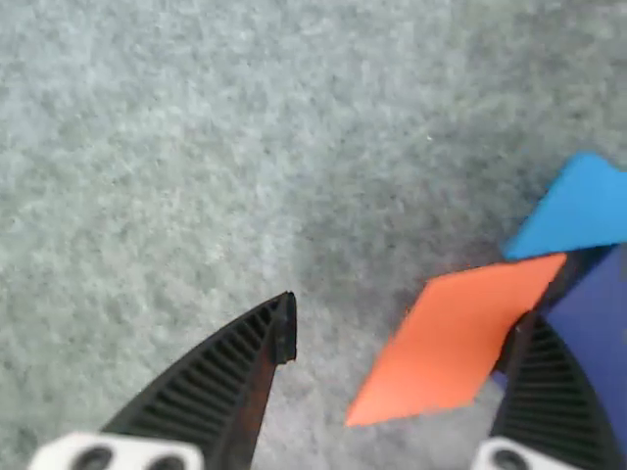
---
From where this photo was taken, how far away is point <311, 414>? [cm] 13.9 centimetres.
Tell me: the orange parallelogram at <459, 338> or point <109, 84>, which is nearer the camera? The orange parallelogram at <459, 338>.
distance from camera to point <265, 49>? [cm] 13.7 centimetres.
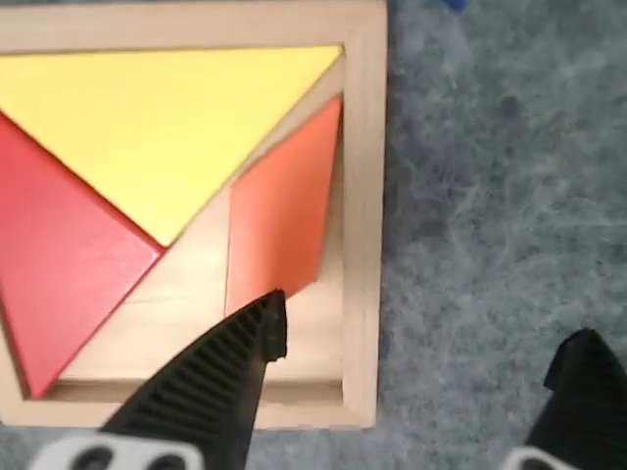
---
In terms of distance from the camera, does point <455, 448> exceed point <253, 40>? Yes.
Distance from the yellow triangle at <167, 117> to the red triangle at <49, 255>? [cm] 5.5 centimetres.
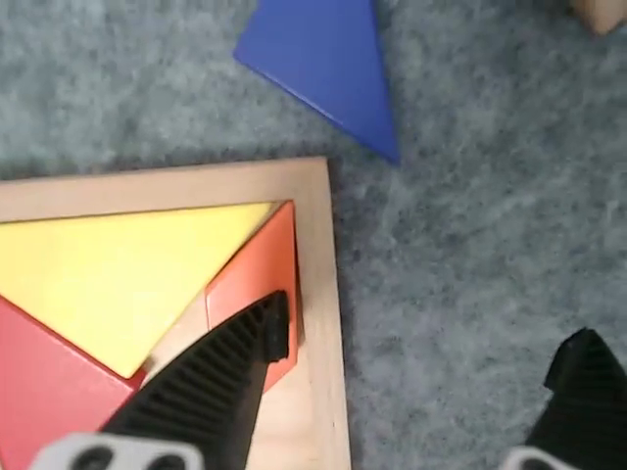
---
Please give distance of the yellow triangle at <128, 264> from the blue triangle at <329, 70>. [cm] 7.5 centimetres.
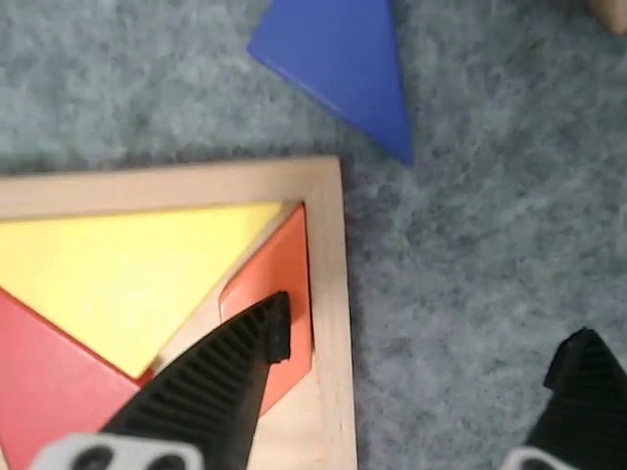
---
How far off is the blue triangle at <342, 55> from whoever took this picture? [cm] 10.2 centimetres.
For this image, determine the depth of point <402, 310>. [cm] 13.2 centimetres.
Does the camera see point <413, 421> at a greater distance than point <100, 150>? Yes.
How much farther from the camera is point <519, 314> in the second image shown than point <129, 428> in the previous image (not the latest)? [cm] 5.8 centimetres.
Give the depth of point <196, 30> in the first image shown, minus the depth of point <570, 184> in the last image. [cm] 2.2 centimetres.
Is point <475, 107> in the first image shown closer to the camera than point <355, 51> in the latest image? No.
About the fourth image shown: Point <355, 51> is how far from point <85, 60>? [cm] 6.9 centimetres.
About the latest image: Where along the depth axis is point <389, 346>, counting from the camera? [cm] 13.6 centimetres.
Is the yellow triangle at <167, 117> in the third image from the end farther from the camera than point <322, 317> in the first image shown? No.
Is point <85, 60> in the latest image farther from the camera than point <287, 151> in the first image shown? No.
